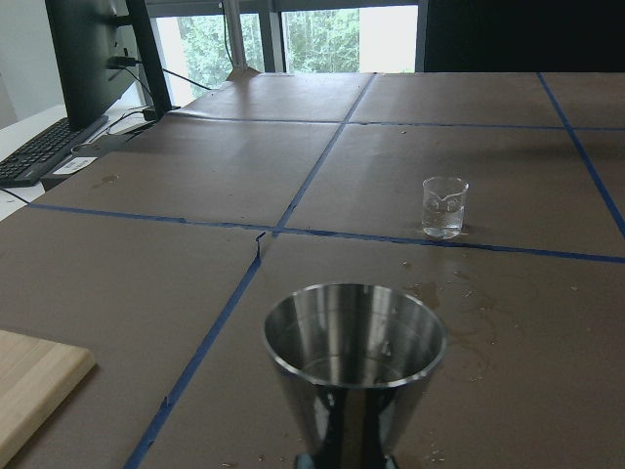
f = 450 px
<question>i need the depth for point (391, 415)
I need it in inches.</question>
<answer>6.5 in</answer>
<question>Point (324, 189) and point (308, 423): distance, in inches?</question>
<answer>19.7 in</answer>
<question>Identify whichever of point (168, 368) and point (537, 76) lies farther from the camera.</question>
<answer>point (537, 76)</answer>
